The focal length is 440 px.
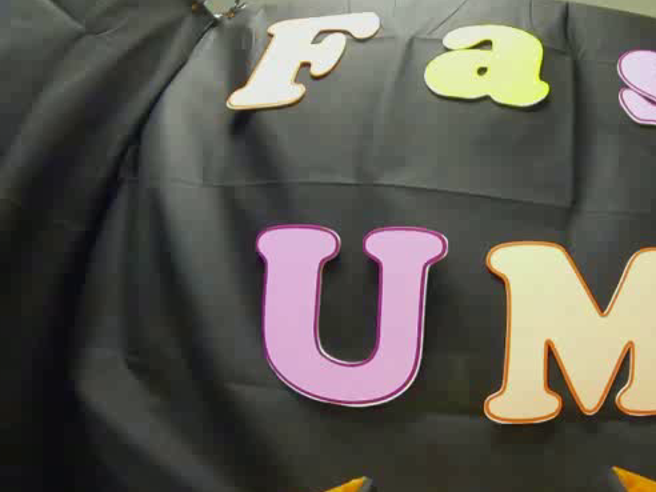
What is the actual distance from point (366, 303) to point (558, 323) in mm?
288

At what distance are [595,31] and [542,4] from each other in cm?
15.4

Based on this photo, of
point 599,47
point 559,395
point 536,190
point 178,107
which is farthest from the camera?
point 178,107

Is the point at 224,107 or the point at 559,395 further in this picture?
the point at 224,107

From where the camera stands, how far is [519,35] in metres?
0.756

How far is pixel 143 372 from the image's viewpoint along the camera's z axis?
71.9cm

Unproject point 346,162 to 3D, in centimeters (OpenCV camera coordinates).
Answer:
(2.4, -16.4, 73.3)

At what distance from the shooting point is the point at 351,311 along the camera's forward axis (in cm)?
63.8

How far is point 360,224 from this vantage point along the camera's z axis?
2.213 ft

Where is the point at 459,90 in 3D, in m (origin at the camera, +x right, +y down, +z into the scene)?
(0.225, -0.345, 0.744)

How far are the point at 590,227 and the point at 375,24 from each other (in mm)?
709

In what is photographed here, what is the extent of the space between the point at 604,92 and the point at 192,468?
112.4 cm

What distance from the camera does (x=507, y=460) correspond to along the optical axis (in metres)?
0.511

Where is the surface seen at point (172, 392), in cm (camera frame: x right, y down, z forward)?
(-30.4, 27.6, 70.3)

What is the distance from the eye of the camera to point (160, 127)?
868mm

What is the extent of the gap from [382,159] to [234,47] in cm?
58.0

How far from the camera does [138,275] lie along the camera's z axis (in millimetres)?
769

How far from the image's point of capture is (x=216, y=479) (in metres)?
0.656

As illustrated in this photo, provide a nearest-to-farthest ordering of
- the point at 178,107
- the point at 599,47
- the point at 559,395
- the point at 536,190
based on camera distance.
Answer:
the point at 559,395, the point at 536,190, the point at 599,47, the point at 178,107

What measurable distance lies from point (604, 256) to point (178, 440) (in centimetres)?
81.8

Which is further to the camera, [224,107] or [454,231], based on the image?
[224,107]

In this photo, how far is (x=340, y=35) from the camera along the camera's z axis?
886 millimetres
